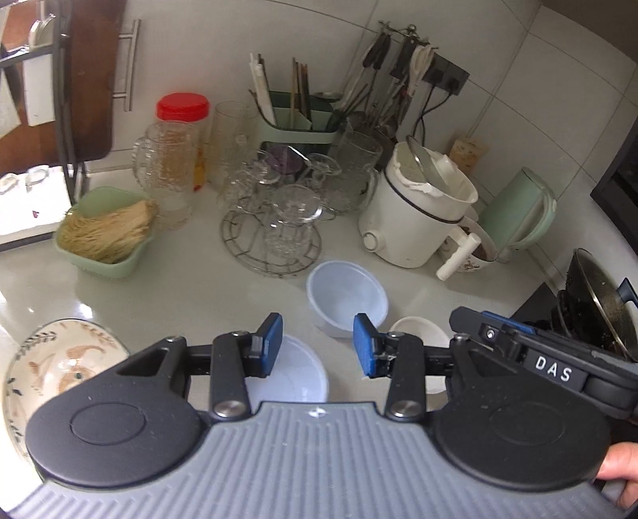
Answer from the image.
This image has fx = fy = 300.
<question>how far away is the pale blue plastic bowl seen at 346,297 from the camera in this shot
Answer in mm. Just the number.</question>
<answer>449</answer>
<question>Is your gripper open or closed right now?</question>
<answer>It's open, with a wide gap between the two blue-tipped jaws.</answer>
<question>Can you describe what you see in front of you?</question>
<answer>I see a pale kitchen counter against a tiled wall, crowded with bowls, glassware, a white pot with a handle and a container of upright utensils. A green dish with a bundle of tan strands sits on the left, near a glass mug and a jar with a red lid. On the right there is a green pitcher on its side and a dark pan with a glass lid.</answer>
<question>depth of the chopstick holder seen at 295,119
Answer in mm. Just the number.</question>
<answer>509</answer>
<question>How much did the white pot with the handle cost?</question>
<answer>I can't tell what the pot cost just from looking at it.</answer>
